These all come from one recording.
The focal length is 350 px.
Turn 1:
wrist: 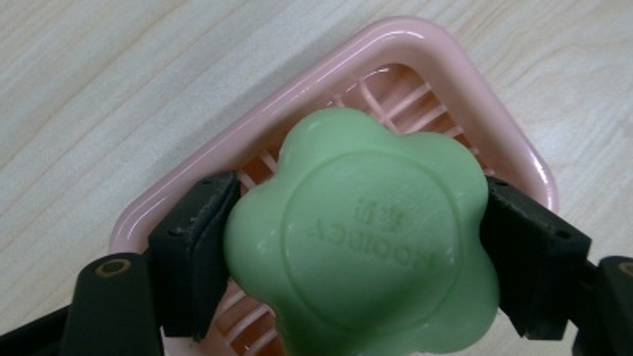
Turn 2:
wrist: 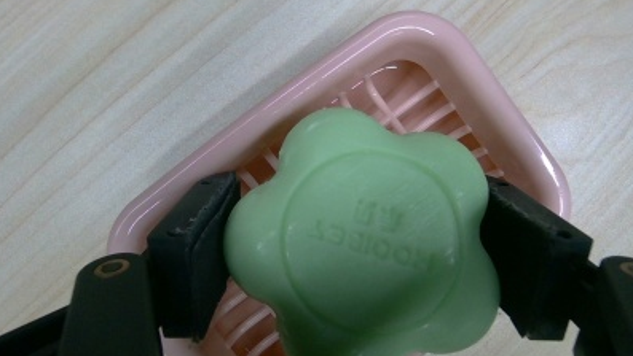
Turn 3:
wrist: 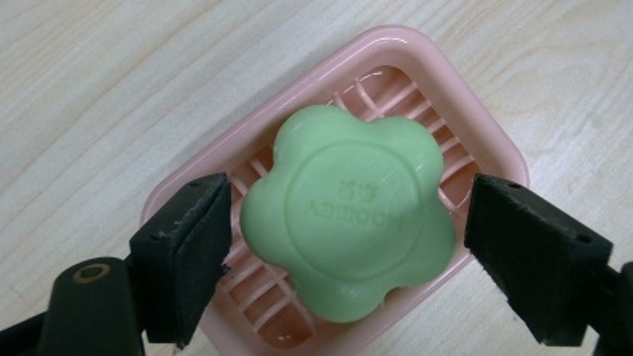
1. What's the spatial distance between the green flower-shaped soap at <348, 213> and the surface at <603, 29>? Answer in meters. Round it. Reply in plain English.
0.16 meters
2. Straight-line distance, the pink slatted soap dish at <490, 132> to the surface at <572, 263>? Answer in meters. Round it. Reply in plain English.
Best guess: 0.07 meters.
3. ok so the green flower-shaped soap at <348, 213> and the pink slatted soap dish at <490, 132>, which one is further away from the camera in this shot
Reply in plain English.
The pink slatted soap dish.
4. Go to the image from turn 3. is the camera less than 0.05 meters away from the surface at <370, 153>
Nope
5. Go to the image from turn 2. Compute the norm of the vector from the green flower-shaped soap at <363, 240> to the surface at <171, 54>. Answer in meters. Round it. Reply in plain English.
About 0.10 meters.
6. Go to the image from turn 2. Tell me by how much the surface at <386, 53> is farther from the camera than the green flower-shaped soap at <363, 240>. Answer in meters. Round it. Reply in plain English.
About 0.03 meters further away.
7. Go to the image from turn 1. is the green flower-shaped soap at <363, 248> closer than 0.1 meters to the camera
Yep
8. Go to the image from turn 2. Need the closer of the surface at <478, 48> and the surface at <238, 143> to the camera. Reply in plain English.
It looks like the surface at <238, 143> is nearer.
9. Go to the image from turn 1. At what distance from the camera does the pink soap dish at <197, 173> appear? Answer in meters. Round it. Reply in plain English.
That's 0.10 meters.
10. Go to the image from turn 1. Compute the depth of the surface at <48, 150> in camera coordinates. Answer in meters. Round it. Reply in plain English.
0.13 meters or so.
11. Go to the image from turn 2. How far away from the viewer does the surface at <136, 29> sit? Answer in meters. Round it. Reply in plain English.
About 0.13 meters.
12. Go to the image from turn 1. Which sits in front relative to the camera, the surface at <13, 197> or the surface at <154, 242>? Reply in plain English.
The surface at <154, 242> is nearer.
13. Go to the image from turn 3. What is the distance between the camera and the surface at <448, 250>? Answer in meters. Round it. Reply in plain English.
0.10 meters.
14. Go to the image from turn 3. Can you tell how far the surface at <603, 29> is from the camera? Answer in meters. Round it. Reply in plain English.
Approximately 0.16 meters.
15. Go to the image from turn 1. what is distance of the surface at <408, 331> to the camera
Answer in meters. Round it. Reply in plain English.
The depth is 0.07 meters.
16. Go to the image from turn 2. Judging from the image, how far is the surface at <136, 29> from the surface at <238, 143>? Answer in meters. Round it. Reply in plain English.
The distance is about 0.07 meters.
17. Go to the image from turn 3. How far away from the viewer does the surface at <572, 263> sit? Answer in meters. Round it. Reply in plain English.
0.06 meters or so.
